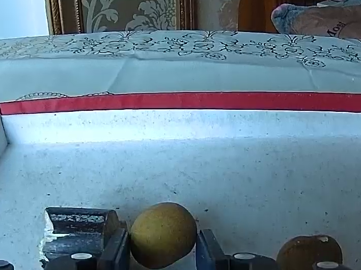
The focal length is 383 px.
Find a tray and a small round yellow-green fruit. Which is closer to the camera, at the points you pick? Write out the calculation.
Tray: at (198, 101), depth ~ 26.3 cm
Small round yellow-green fruit: at (163, 234), depth ~ 14.2 cm
Compare the depths: 14.2 < 26.3
Answer: small round yellow-green fruit
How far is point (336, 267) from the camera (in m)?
0.09
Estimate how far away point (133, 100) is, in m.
0.27
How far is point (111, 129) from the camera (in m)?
0.27
